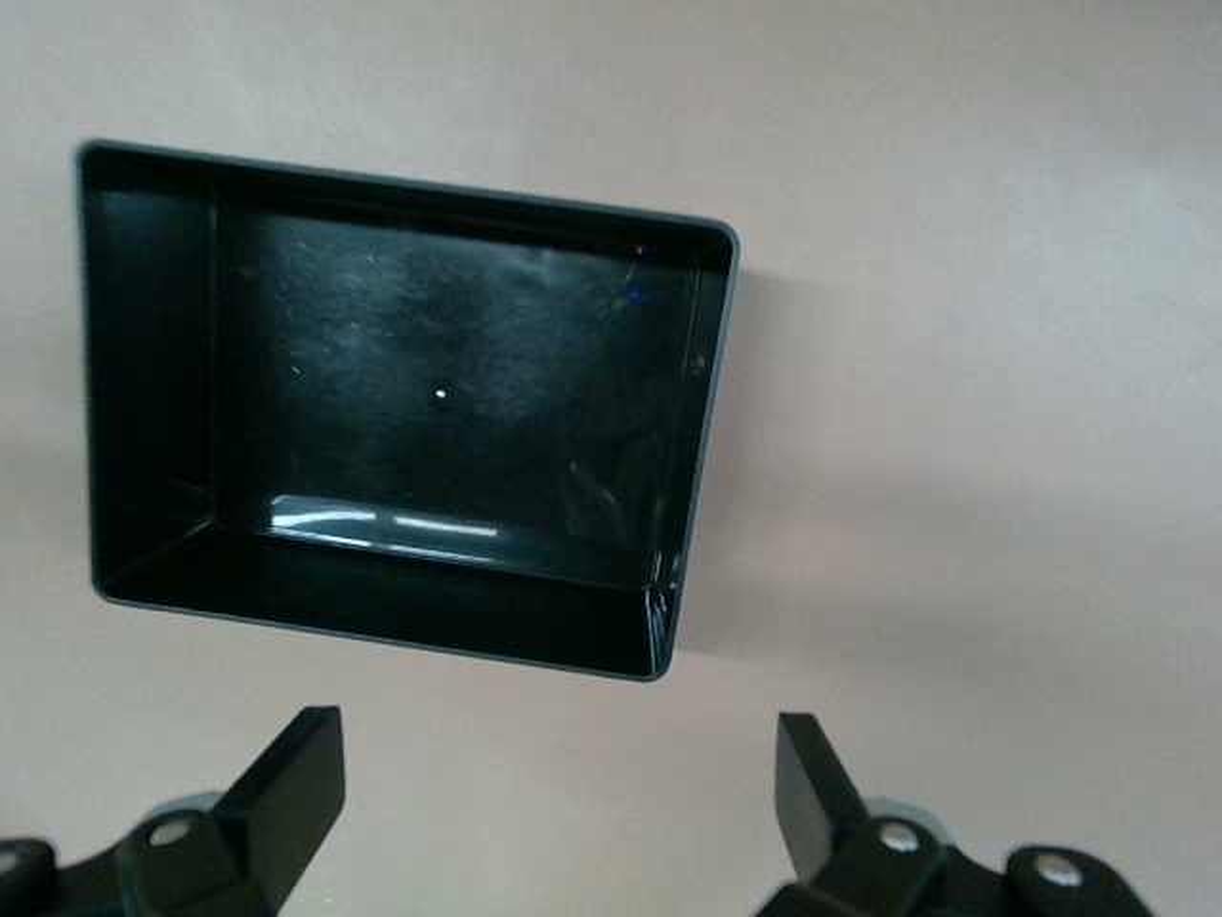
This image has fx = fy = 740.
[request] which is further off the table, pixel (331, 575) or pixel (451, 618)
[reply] pixel (451, 618)
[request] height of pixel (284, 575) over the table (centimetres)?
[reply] 4.6
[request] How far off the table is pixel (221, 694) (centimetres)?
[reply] 0.0
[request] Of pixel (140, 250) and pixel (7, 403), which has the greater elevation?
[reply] pixel (140, 250)
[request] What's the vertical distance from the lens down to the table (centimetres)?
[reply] 46.2
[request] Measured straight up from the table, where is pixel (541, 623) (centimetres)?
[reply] 5.5
